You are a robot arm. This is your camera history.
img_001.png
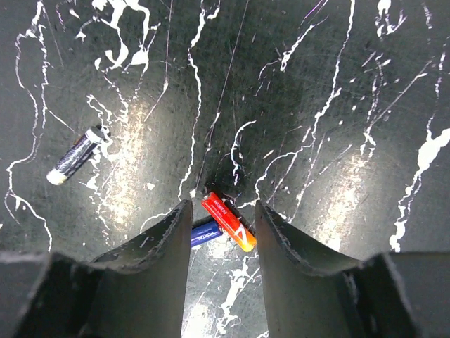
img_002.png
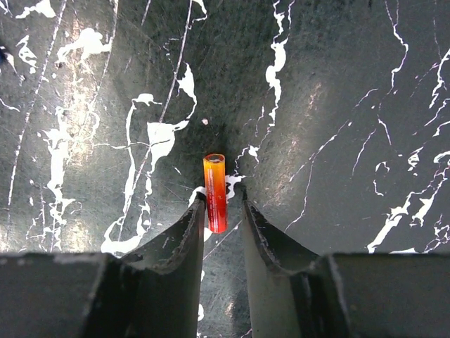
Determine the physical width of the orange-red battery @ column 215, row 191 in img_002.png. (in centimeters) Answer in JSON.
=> {"answer_cm": 1.1}
